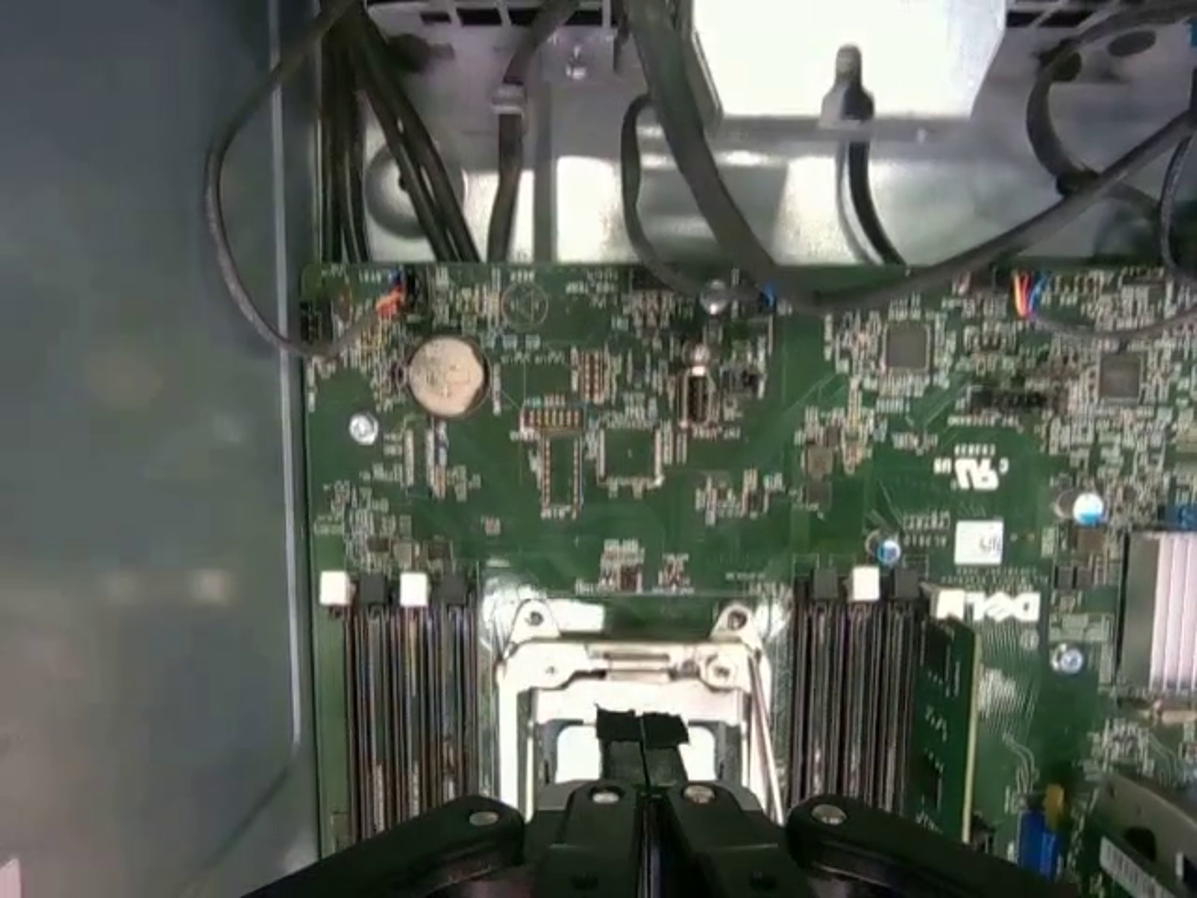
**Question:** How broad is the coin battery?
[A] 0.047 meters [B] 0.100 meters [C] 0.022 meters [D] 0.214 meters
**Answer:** C

